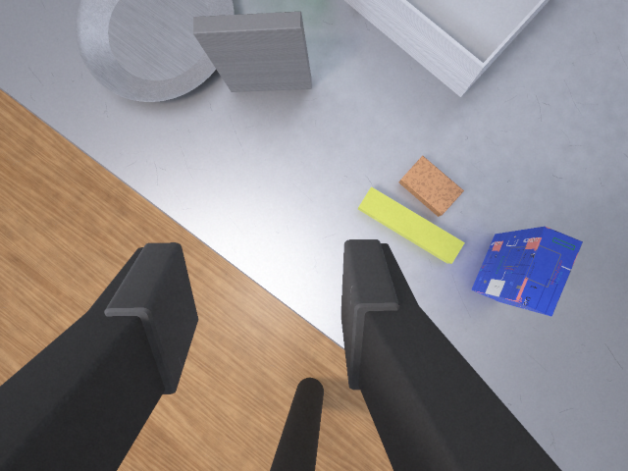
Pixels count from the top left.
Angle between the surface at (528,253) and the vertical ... 1°
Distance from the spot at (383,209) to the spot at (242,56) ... 19.0 centimeters
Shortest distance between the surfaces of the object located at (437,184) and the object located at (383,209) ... 1.2 centimeters
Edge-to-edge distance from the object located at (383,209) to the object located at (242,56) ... 12.4 centimeters
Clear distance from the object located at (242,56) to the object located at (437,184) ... 13.4 centimeters
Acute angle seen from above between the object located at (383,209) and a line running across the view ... 32°
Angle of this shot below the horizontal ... 85°
